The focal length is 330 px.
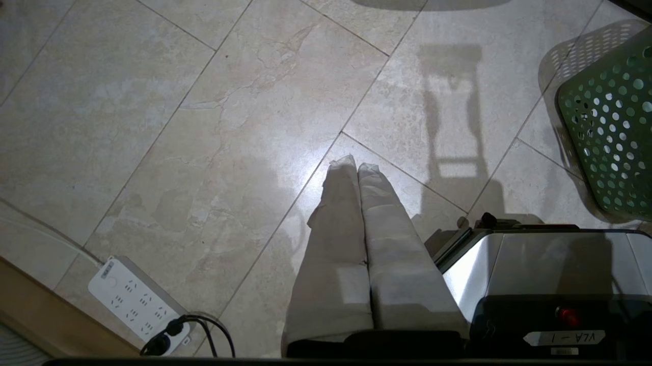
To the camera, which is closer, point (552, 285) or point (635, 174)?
point (552, 285)

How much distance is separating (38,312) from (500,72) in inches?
44.27

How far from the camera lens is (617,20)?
29.27 inches

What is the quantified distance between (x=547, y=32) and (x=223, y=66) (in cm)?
73.7

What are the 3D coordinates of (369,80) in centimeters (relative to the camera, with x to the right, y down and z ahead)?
(10.2, -22.9, 73.8)

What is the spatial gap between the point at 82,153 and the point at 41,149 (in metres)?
0.09

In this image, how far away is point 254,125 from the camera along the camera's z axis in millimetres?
730

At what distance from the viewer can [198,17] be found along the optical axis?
745mm

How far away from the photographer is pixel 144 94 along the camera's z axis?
28.85 inches

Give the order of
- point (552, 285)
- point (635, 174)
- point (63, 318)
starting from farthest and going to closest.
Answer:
1. point (63, 318)
2. point (635, 174)
3. point (552, 285)

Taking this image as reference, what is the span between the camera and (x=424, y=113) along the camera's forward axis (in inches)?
28.88

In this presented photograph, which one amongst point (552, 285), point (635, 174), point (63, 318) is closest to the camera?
point (552, 285)

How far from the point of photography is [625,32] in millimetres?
741

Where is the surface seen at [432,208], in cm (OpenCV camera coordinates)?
(23.7, 5.6, 72.0)

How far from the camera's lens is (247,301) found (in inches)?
27.83

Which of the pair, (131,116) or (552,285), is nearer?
(552,285)

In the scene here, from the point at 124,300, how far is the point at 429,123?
754 mm

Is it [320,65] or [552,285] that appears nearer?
[552,285]

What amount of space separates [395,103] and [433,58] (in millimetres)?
136

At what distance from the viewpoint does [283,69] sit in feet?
2.42

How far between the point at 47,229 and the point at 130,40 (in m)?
0.46

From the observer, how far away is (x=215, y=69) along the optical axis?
0.74 meters

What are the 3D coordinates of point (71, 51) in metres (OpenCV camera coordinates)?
(-0.563, -0.293, 0.738)
